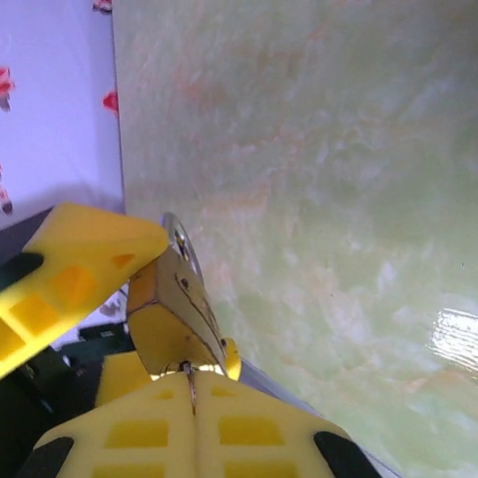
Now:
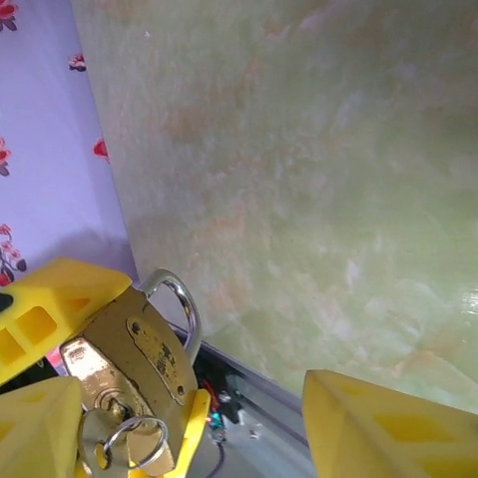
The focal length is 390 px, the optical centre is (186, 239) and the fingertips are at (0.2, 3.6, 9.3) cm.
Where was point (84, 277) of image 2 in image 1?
[125, 231]
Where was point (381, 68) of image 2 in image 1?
out of view
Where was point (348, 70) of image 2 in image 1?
[443, 51]
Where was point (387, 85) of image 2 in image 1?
out of view
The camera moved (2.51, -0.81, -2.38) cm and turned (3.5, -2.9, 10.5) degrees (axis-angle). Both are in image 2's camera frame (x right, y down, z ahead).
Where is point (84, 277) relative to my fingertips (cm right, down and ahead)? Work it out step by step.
Match in image 1: (125, 231)
Lens distortion: small
Without the rotation = (125, 231) rotated by (-3.5, 2.9, -10.5) degrees = (147, 264)
Shift in x = 147 − 84 = 63 px
Pixels from centre = 147 − 186 = -39 px
Depth = (focal length × move right − pixels from centre × move ahead) / shift = (390 × 2.51 − (-39) × (-2.38)) / 63 = (978.9 − 92.82) / 63 = 886.08 / 63 = 14.1 cm
Right of the camera = (x − centre x) × depth / focal length = (84 − 186) × 14.1 / 390 = -3.7 cm
Down from the camera = (y − centre y) × depth / focal length = (277 − 239) × 14.1 / 390 = 1.4 cm
From the fingertips = (right, down, depth) − fingertips = (-3.7, 1.4, 14.1) − (0.2, 3.6, 9.3) = (-3.9, -2.2, 4.8) cm
If I closed now, would that point be between the fingertips? no
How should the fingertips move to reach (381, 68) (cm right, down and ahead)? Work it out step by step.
Match in image 1: out of view, so can't triangulate
Depth by eye ≈ 18.0 cm
Right of the camera = (x − centre x) × depth / focal length = (381 − 186) × 18.0 / 390 = 9.0 cm
Down from the camera = (y − centre y) × depth / focal length = (68 − 239) × 18.0 / 390 = -7.9 cm
From the fingertips = (right, down, depth) − fingertips = (9.0, -7.9, 18.0) − (0.2, 3.6, 9.3) = (8.8, -11.5, 8.7) cm
If I closed now, would that point be between the fingertips? no
